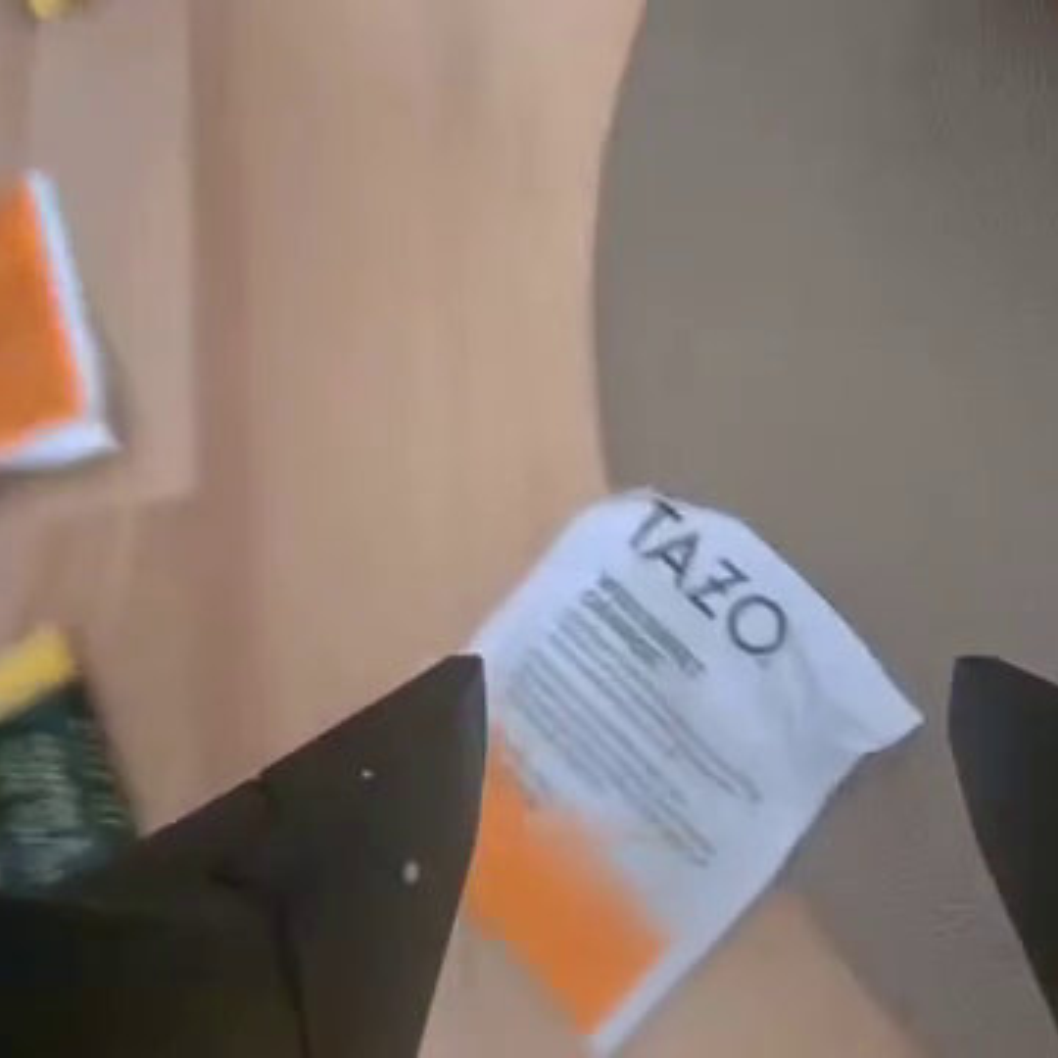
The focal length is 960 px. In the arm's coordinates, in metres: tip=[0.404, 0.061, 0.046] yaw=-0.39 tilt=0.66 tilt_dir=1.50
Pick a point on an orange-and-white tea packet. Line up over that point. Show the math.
Orange-and-white tea packet: at (662, 747)
Going straight down, the gripper lands at: (779, 726)
Offset right in the image ≈ -0.020 m
Offset up in the image ≈ -0.004 m
Image right, in the arm's axes = (cos(yaw), sin(yaw)) = (cos(-0.39), sin(-0.39)) = (0.925, -0.380)
Image up, in the arm's axes = (-sin(yaw), cos(yaw)) = (0.380, 0.925)
Move = offset right × image right + offset up × image up = -0.020 × (0.925, -0.380) + (-0.004) × (0.380, 0.925) = (-0.020, 0.004) m
New position = tip + move = (0.404, 0.061) + (-0.020, 0.004) = (0.384, 0.065) m
Distance to move = √((-0.020)² + 0.004²) = 0.02040 m
Lined up before the move (within 0.02 m)? 0.02040 ≥ 0.02, so no
